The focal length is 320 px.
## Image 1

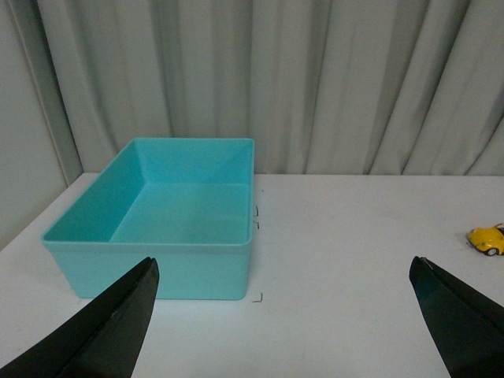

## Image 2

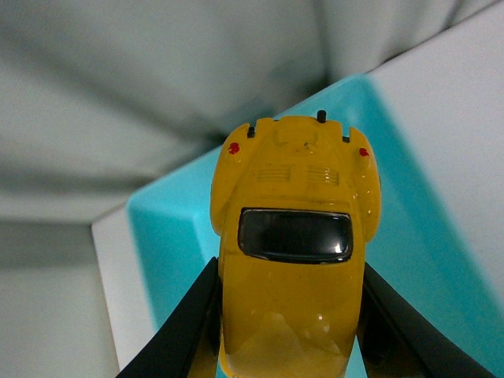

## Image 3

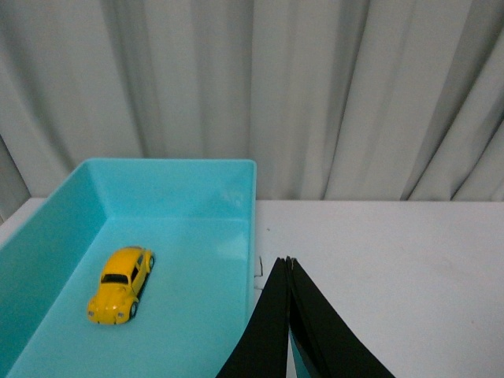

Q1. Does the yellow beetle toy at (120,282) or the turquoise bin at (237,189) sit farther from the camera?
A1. turquoise bin

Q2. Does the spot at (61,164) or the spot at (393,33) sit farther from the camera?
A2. spot at (61,164)

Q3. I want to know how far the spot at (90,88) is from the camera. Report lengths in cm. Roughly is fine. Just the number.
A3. 41

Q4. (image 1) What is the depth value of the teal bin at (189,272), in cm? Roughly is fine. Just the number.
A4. 37

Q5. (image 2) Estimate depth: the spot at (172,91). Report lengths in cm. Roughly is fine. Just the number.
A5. 23

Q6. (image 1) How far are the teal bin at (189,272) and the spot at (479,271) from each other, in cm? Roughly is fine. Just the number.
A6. 42

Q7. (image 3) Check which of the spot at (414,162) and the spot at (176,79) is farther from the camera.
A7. spot at (414,162)

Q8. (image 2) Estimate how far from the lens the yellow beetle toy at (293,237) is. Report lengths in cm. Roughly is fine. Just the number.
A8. 7

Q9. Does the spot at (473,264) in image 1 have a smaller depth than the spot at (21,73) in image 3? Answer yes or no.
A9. No

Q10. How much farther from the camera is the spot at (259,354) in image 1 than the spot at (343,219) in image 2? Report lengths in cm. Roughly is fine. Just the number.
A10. 26

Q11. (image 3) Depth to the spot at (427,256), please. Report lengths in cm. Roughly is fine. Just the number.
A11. 44

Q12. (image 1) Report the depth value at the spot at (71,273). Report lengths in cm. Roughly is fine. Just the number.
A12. 37

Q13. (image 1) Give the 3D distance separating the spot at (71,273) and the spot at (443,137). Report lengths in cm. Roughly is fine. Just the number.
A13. 68

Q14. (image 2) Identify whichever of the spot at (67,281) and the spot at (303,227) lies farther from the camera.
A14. spot at (67,281)

